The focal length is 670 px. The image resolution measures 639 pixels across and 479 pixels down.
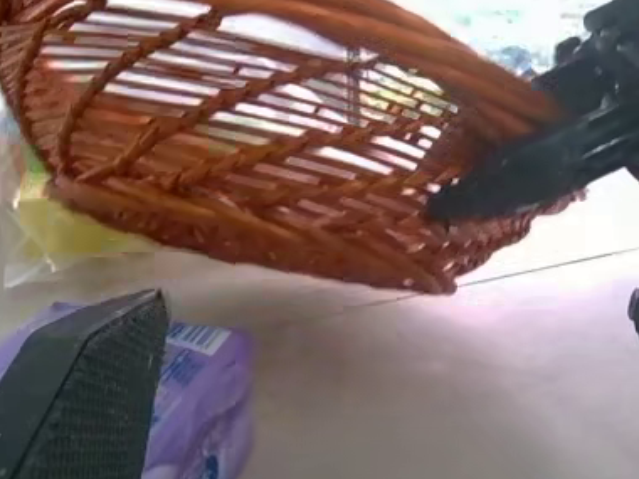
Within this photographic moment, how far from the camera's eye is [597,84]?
0.253 meters

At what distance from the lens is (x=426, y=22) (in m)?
0.231

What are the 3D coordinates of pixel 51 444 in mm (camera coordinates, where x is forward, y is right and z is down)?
(63, -26, 20)

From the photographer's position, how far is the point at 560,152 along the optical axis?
241mm

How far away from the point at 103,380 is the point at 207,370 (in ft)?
0.504

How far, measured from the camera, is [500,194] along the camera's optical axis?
0.257 metres

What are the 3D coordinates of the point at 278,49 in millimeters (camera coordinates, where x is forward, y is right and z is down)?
(252, -15, -71)

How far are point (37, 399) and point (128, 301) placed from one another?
0.095 ft

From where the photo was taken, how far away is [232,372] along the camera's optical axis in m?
0.246

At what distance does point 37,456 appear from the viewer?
0.061 metres

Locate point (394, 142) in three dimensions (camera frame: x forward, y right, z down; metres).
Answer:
(0.269, 0.030, -0.039)

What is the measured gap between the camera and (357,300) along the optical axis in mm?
394

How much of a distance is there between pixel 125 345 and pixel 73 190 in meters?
0.219

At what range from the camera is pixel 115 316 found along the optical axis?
8.5 cm

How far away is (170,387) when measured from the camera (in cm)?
21.3
